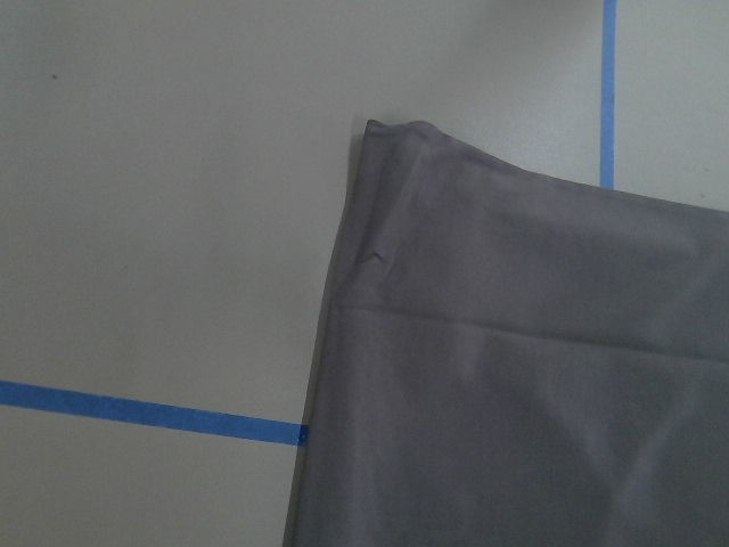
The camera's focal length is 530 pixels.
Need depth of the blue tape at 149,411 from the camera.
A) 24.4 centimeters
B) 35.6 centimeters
A
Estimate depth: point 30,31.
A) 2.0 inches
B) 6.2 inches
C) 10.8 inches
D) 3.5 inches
C
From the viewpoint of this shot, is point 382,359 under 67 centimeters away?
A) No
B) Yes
B
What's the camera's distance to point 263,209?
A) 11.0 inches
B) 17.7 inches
A
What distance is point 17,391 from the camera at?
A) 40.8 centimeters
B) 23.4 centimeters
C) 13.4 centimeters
B
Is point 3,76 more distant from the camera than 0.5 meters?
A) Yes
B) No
B
